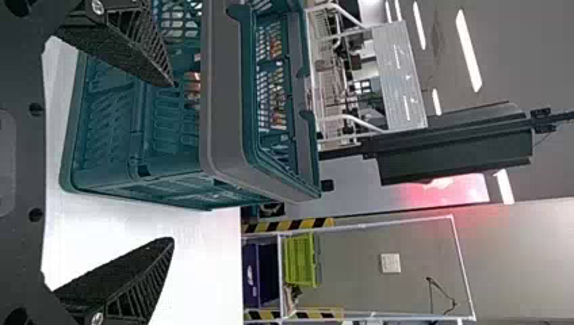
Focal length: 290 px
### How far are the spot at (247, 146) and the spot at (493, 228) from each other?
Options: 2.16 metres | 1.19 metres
2.16 metres

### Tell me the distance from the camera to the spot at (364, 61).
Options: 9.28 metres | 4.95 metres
9.28 metres

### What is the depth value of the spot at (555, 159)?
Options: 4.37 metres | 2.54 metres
2.54 metres

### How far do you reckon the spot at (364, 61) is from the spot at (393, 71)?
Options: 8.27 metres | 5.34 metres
8.27 metres

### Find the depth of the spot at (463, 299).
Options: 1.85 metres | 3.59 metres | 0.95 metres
1.85 metres

